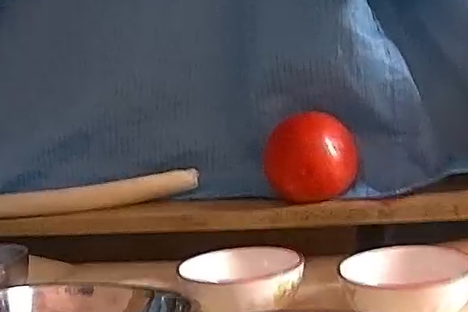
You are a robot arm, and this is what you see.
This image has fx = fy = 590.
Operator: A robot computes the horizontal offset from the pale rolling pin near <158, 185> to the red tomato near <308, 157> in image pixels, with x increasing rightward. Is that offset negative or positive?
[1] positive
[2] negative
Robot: 1
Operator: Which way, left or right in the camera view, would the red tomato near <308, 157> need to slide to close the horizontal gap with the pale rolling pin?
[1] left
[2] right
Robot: 1
